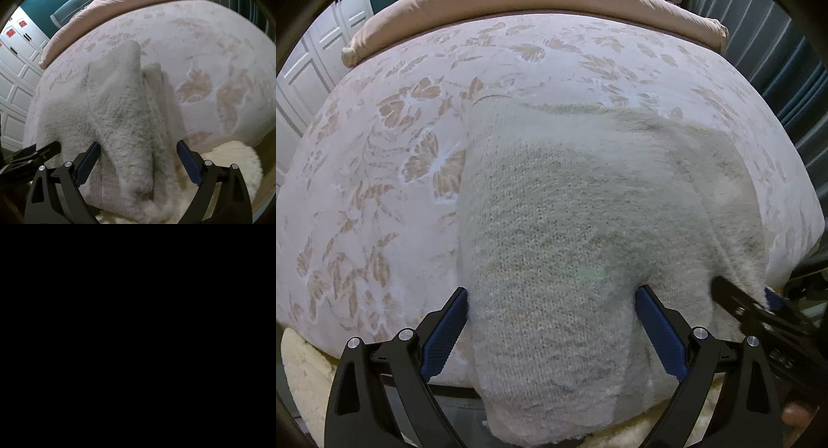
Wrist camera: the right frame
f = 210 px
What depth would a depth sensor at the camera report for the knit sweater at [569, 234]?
roughly 0.106 meters
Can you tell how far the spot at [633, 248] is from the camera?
roughly 0.111 meters
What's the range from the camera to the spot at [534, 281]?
roughly 0.097 meters
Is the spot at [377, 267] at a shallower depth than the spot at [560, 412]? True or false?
false
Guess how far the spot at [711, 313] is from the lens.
roughly 0.115 meters
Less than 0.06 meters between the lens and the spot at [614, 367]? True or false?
false
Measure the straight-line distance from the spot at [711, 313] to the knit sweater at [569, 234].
roughly 0.123 meters
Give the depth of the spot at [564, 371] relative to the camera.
roughly 0.084 meters
